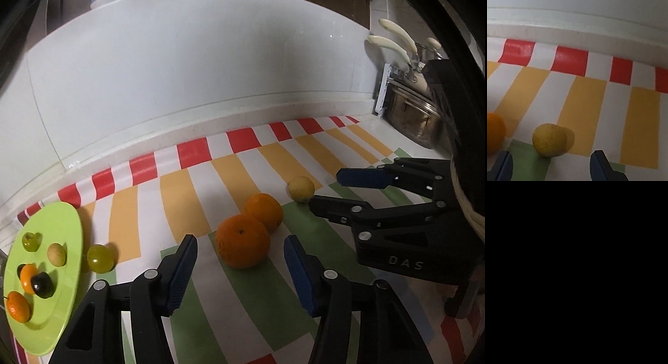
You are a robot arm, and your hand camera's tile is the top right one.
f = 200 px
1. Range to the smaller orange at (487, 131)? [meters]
Approximately 0.153 meters.
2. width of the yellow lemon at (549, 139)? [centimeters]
Approximately 2.8 centimeters.
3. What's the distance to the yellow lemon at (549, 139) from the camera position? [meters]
Approximately 0.153 meters.
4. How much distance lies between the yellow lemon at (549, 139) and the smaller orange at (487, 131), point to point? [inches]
Approximately 2.0 inches.
